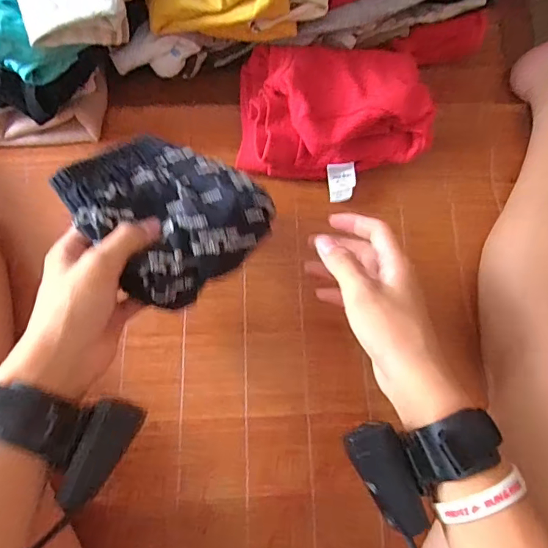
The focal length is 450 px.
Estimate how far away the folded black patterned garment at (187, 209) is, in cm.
36.7
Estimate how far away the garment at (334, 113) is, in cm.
50.0
